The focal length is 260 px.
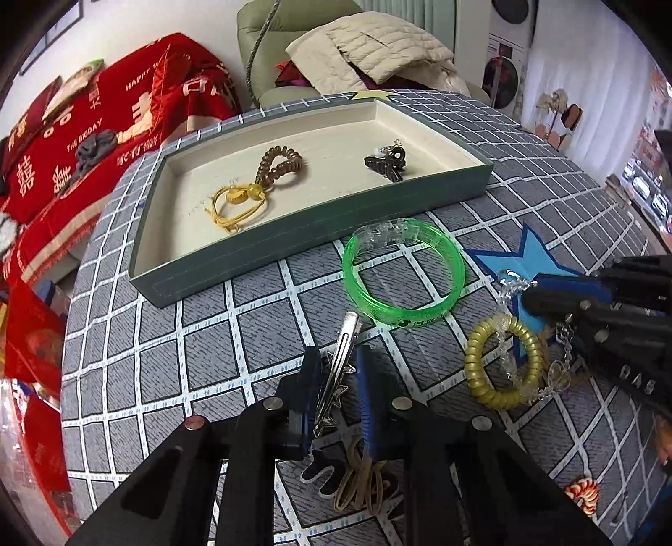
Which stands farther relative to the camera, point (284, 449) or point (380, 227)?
point (380, 227)

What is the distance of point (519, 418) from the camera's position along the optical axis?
10.1cm

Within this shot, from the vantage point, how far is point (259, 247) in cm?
15.2

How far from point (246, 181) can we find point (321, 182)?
76mm

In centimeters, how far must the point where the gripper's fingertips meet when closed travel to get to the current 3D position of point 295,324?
3.0

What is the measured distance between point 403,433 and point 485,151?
1.089ft

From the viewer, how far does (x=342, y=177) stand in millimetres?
215

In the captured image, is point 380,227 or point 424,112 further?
point 424,112

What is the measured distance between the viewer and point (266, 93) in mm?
662

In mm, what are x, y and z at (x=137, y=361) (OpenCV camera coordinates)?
(-135, 49, 129)

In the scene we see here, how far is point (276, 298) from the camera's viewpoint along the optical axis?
15.2 cm

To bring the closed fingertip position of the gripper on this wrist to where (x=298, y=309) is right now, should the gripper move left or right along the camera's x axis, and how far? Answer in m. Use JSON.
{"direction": "left", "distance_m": 0.023}

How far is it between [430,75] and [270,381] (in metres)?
0.91

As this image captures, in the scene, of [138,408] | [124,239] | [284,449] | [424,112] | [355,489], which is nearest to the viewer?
[284,449]

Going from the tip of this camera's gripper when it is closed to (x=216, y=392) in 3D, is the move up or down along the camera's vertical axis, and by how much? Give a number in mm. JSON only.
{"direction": "down", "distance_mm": 22}

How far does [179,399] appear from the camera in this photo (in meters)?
0.12

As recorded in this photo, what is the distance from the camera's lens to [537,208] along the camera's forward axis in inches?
7.70

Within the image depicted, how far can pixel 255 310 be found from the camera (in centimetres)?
14.8

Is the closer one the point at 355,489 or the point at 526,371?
the point at 355,489

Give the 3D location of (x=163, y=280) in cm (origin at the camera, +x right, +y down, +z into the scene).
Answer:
(-10.9, -0.5, 13.5)

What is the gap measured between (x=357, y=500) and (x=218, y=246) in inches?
5.92

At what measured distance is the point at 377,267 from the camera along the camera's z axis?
161 mm

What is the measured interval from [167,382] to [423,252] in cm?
18.4

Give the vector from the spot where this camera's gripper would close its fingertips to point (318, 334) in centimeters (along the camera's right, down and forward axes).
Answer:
(-1.1, -1.0, 0.8)

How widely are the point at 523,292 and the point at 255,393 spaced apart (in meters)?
0.17

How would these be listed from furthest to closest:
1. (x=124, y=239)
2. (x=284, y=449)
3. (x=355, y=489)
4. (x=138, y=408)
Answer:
1. (x=124, y=239)
2. (x=138, y=408)
3. (x=355, y=489)
4. (x=284, y=449)

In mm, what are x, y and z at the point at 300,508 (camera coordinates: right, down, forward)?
(-18, 102, 87)
